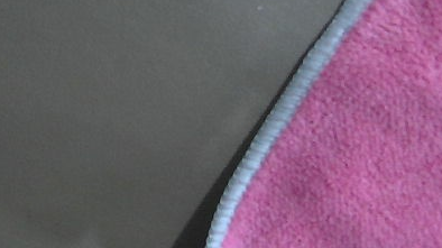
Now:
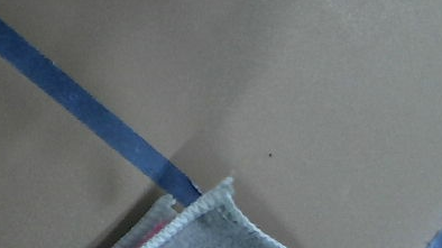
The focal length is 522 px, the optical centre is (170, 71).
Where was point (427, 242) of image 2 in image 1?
out of view
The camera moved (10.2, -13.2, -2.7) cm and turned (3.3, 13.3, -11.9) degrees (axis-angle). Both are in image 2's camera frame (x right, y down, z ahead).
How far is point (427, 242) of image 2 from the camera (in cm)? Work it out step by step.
In image 1: out of view, so can't triangulate
Depth ≈ 22.8 cm
